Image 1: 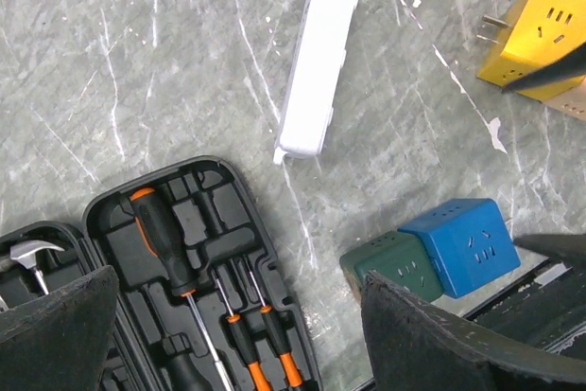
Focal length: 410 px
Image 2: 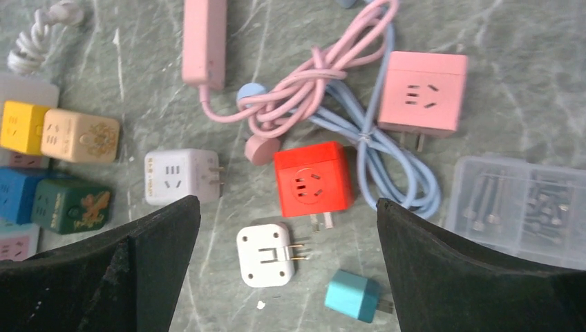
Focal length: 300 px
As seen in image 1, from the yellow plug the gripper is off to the left.
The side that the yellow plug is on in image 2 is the left.
